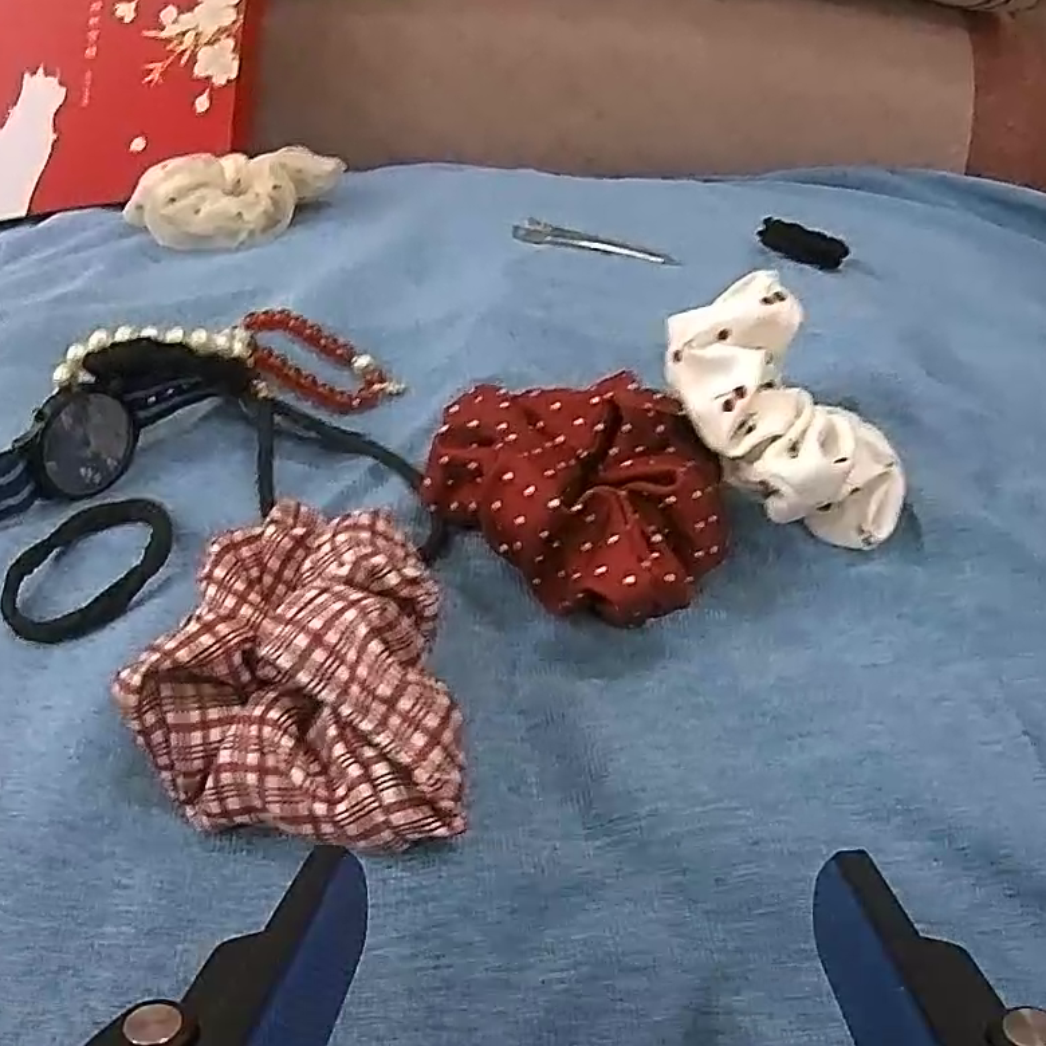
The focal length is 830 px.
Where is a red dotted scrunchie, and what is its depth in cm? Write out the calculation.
Location: (592, 490)
Edge pixels: (515, 566), (664, 393)
Size in the image = √((664 − 515)² + (566 − 393)²) = 228 px
Real size ≈ 6.1 cm
Depth = focal length × real size ÷ size in the image = 830 × 6.1 ÷ 228 = 22.2 cm
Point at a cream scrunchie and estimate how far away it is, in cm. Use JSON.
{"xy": [822, 471], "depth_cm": 20.4}
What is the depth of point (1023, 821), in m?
0.168
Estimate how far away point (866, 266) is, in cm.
38.9
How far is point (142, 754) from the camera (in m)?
0.170
